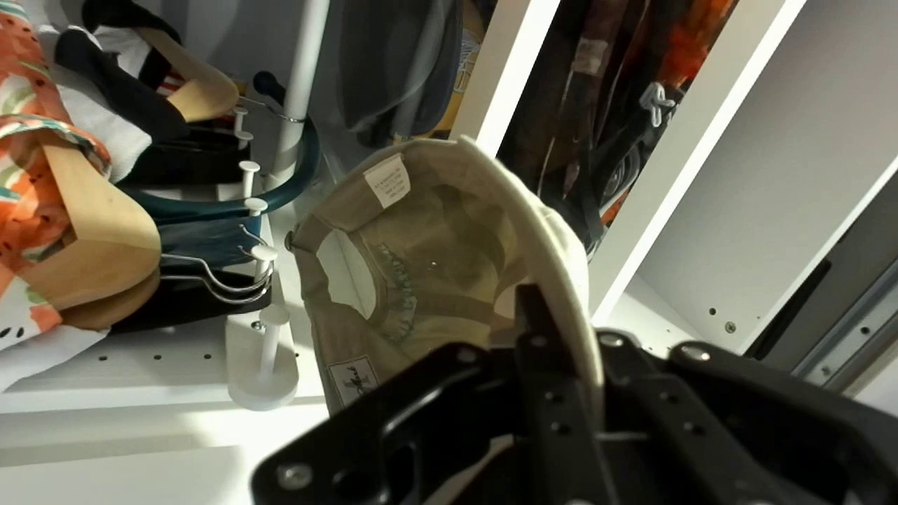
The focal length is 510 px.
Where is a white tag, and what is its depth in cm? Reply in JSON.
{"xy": [388, 174], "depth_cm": 19.3}
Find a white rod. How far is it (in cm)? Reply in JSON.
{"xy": [313, 19], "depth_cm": 52.0}
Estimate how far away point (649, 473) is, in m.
0.09
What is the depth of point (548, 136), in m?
0.57
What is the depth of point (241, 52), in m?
0.77
